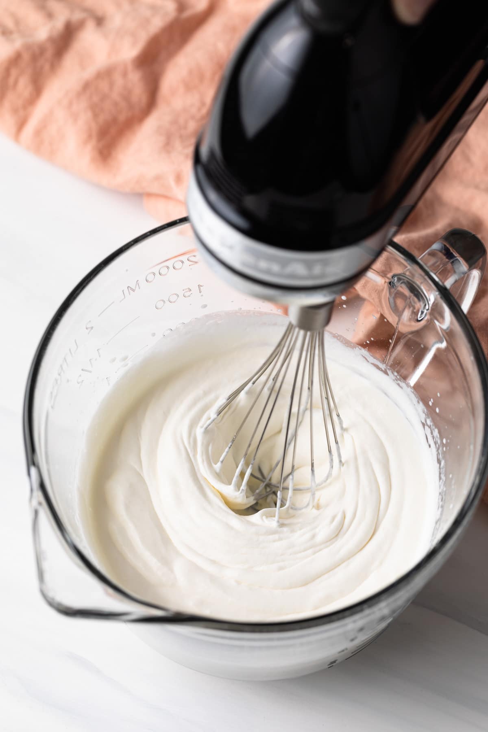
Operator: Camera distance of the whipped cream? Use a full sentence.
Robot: Seen from the camera, the whipped cream lies at a depth of 51.2 cm.
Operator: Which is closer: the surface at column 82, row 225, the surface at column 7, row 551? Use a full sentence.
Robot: When the surface at column 82, row 225 and the surface at column 7, row 551 are compared by distance to the camera, the closer is the surface at column 7, row 551.
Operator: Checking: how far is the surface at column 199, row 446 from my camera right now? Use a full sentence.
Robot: The camera is separated from the surface at column 199, row 446 by 53.3 cm.
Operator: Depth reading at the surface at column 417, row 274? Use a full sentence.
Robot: From the lens, the surface at column 417, row 274 is about 51.1 cm away.
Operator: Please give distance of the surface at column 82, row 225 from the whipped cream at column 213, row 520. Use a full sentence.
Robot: The real-world distance between the surface at column 82, row 225 and the whipped cream at column 213, row 520 is approximately 20.9 cm.
